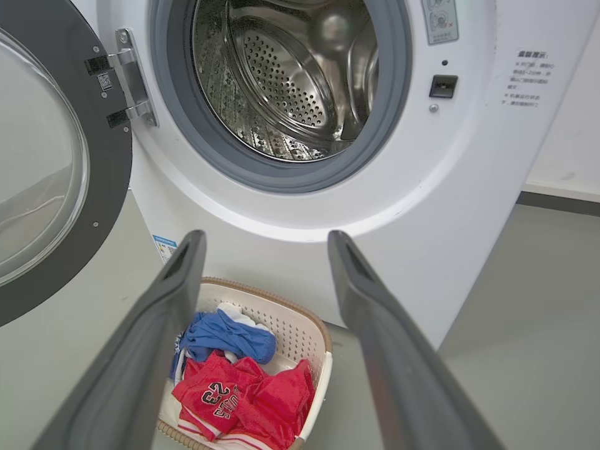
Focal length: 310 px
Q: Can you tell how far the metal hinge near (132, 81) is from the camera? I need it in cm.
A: Roughly 42.4 cm.
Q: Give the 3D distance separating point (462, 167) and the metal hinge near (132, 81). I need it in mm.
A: Around 452 mm, point to point.
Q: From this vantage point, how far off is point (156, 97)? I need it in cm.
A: Somewhere near 44.7 cm.
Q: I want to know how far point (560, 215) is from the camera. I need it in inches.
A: About 36.2 in from the camera.
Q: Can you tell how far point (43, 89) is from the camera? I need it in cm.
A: Point (43, 89) sits about 33.6 cm away.
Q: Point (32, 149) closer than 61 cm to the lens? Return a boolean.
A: true
